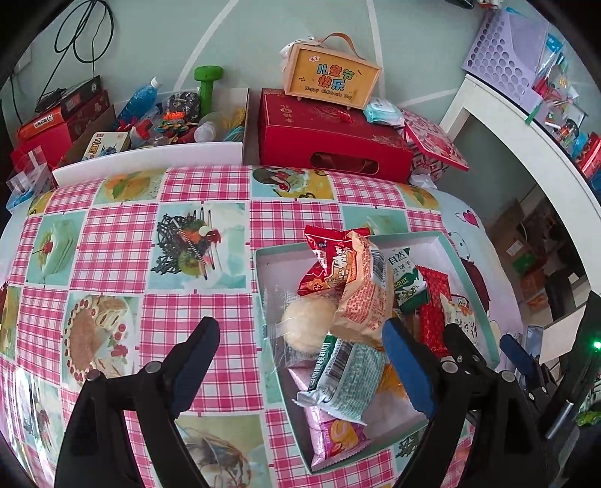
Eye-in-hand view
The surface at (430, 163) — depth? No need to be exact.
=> Somewhere near 52 cm.
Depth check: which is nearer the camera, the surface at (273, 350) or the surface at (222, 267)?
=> The surface at (273, 350) is nearer.
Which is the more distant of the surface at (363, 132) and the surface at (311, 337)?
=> The surface at (363, 132) is further away.
